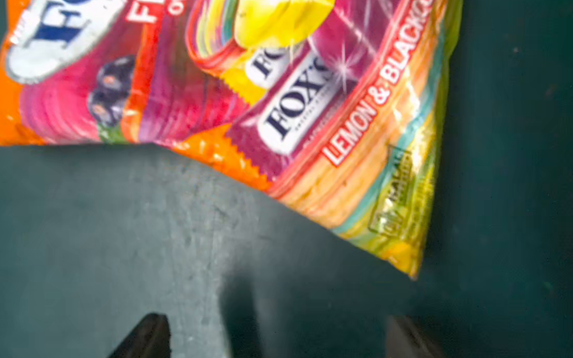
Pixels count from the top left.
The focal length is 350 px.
Operator: Is the spot at 19,274 or the spot at 66,119 the nearer one? Reply in plain English.
Robot: Out of the spot at 19,274 and the spot at 66,119, closest to the camera is the spot at 66,119.
Operator: farther from camera: the spot at 334,14 than the spot at 160,184? True or false?
Robot: False.
Operator: Does the spot at 214,84 sit beyond the 50 mm mark from the camera? True or false?
Robot: True.
